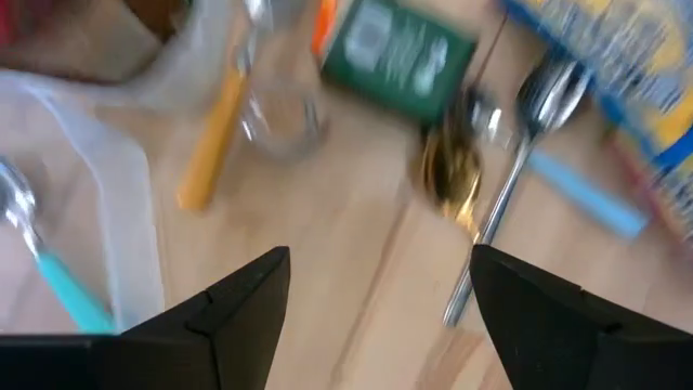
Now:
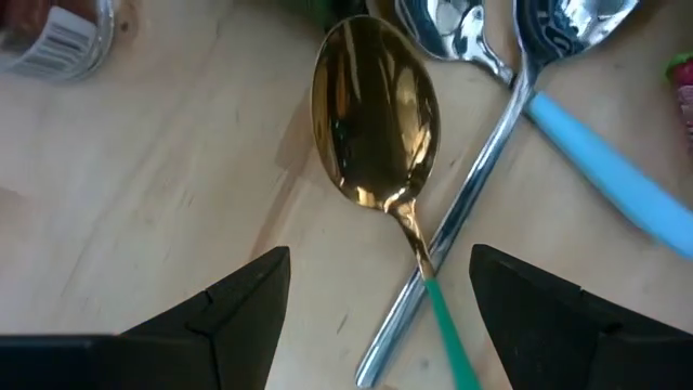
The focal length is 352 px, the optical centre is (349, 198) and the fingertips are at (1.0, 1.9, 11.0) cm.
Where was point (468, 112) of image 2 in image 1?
[493, 168]
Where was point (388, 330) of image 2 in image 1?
[459, 294]
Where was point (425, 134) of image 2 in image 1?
[476, 173]
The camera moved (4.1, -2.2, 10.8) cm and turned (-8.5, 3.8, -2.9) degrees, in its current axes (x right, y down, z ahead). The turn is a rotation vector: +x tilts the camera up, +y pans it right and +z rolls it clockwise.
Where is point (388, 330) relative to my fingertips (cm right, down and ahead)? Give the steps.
In image 1: (459, 294)
Lens distortion: small
With the camera's turn undone = (459, 294) rotated by (8.5, -3.8, 2.9) degrees = (428, 243)
Parallax in y = 243 - 330 = -87 px
Pixels from centre = 243 - 198 = 45 px
Depth = (focal length × move down - pixels from centre × move ahead) / parallax = (352 × (-2.2) - 45 × 10.8) / (-87) = (-774.4 - 486) / (-87) = -1260.4 / (-87) = 14.5 cm
Right of the camera = (x - centre x) × depth / focal length = (388 - 349) × 14.5 / 352 = 1.6 cm
Down from the camera = (y - centre y) × depth / focal length = (330 - 198) × 14.5 / 352 = 5.4 cm
From the fingertips = (right, down, depth) - fingertips = (1.6, 5.4, 14.5) - (1.0, 1.9, 11.0) = (0.6, 3.5, 3.5) cm
Between the fingers? no
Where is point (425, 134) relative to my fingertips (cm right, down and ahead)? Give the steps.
In image 1: (476, 173)
Lens distortion: small
With the camera's turn undone = (476, 173) rotated by (8.5, -3.8, 2.9) degrees = (455, 127)
Parallax in x = 455 - 425 = 30 px
Pixels from centre = 455 - 349 = 106 px
Depth = (focal length × move right - pixels from centre × move ahead) / parallax = (352 × 4.1 - 106 × 10.8) / 30 = (1443.2 - 1144.8) / 30 = 298.4 / 30 = 9.9 cm
Right of the camera = (x - centre x) × depth / focal length = (425 - 349) × 9.9 / 352 = 2.1 cm
Down from the camera = (y - centre y) × depth / focal length = (134 - 198) × 9.9 / 352 = -1.8 cm
From the fingertips = (right, down, depth) - fingertips = (2.1, -1.8, 9.9) - (1.0, 1.9, 11.0) = (1.1, -3.7, -1.1) cm
Between the fingers? no
